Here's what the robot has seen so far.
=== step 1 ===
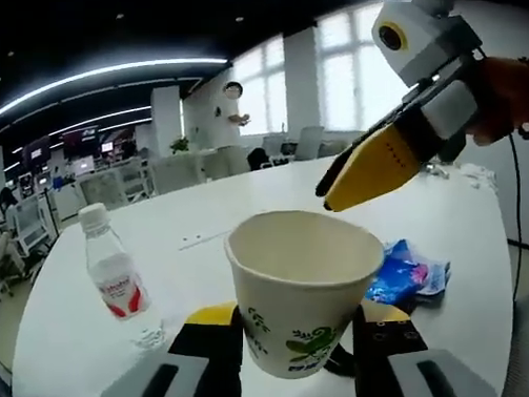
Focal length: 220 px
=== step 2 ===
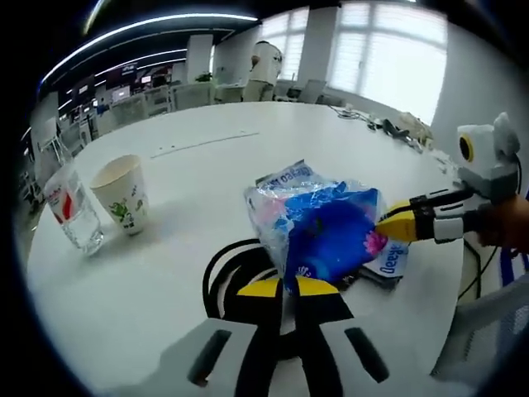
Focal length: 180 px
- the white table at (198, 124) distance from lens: 51 cm
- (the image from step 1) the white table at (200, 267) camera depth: 38 cm
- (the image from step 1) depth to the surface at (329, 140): 263 cm
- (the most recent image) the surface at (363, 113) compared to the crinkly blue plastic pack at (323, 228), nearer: the crinkly blue plastic pack at (323, 228)
